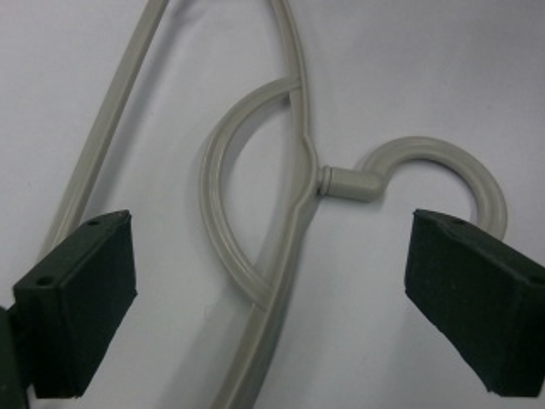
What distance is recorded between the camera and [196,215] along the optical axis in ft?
0.547

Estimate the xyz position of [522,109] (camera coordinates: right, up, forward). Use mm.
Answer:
(130, 50, 204)

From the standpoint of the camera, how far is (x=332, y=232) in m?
0.166

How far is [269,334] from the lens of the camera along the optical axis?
0.142 meters

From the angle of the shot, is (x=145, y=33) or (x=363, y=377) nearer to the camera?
(x=363, y=377)

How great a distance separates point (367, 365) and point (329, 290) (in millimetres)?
31

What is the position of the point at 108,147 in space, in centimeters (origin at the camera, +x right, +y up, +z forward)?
(-8.3, 2.9, 18.0)

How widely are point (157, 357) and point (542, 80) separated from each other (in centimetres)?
24.2

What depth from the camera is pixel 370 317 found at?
15.0cm

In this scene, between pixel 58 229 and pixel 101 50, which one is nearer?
pixel 58 229

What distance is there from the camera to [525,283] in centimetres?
6.9

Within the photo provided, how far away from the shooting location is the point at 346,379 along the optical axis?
0.454ft

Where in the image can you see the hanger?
(290, 212)

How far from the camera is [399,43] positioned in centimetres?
22.6

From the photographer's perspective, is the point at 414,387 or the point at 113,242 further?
the point at 414,387

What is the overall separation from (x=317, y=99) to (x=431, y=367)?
0.448ft

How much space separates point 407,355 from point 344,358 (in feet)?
0.079

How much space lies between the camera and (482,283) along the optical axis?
0.077 m
